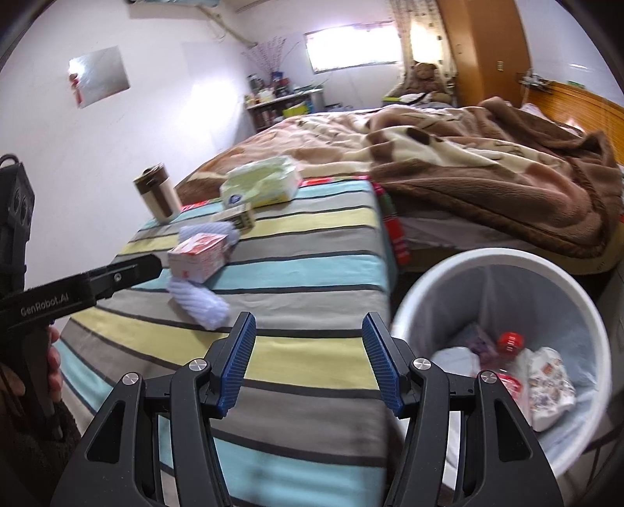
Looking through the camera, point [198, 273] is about 251mm away.
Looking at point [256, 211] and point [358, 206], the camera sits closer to point [358, 206].
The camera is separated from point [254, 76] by 2043mm.
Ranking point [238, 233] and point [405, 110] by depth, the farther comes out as point [405, 110].
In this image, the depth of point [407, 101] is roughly 1704mm.
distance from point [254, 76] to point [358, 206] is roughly 2657mm
